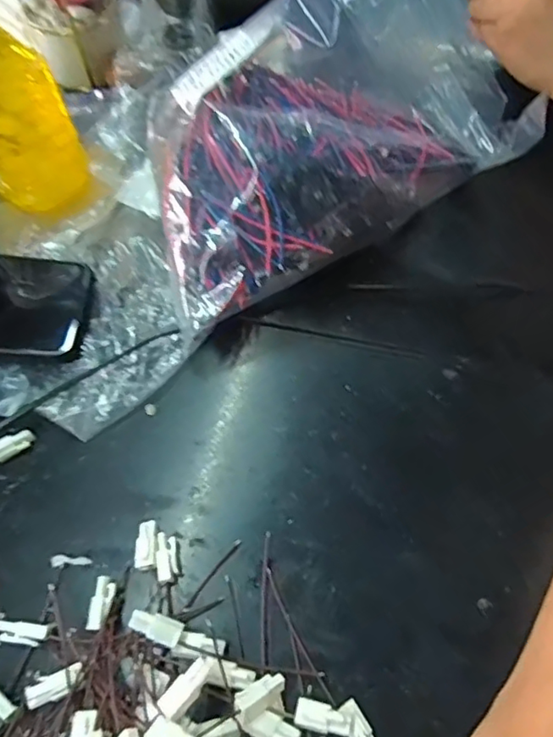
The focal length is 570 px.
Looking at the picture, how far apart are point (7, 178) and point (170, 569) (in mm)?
304

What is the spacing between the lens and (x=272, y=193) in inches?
14.11

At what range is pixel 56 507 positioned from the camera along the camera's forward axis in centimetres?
33.7

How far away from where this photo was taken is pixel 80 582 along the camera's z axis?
0.31m

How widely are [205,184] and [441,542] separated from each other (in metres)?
0.26

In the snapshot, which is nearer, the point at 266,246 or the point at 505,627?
the point at 505,627

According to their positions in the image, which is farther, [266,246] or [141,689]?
[266,246]

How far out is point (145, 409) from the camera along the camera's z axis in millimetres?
360

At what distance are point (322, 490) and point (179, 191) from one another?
0.675 feet

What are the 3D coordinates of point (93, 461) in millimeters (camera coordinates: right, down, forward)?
(-109, 55, 347)

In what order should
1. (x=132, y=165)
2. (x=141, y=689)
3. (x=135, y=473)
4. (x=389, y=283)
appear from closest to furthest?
1. (x=141, y=689)
2. (x=135, y=473)
3. (x=389, y=283)
4. (x=132, y=165)

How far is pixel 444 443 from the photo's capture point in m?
0.34

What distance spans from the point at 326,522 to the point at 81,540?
13.8 centimetres

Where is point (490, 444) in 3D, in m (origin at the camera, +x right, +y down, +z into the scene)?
(0.127, 0.045, 0.337)

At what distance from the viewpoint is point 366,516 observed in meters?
0.32

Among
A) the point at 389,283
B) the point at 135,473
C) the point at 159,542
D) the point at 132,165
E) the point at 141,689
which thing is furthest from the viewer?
the point at 132,165

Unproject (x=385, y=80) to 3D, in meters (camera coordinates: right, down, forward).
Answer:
(0.093, -0.243, 0.471)

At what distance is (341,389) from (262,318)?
7.5 centimetres

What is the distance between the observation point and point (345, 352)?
37.0cm

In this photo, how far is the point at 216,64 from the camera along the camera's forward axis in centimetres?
36.4

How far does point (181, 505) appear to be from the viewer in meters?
0.33

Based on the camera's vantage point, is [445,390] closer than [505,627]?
No

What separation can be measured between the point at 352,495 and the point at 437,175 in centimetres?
24.4
